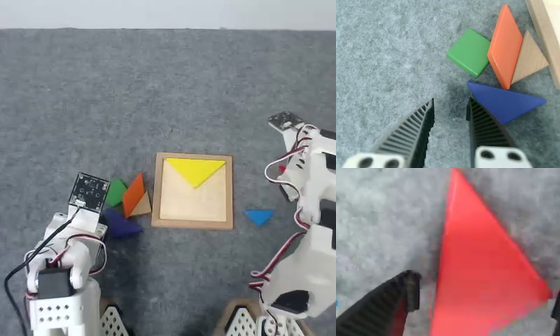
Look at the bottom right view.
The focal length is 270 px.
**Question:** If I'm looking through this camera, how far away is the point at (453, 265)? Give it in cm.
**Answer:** about 11.4 cm

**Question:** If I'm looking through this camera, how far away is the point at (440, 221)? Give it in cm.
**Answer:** about 11.2 cm

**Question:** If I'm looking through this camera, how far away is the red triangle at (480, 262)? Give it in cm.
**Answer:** about 11.3 cm

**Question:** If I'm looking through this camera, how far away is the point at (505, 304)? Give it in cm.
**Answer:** about 12.4 cm

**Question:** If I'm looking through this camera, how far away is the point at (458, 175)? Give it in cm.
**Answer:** about 9.6 cm

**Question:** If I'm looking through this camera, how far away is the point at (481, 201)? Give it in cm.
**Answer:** about 10.1 cm

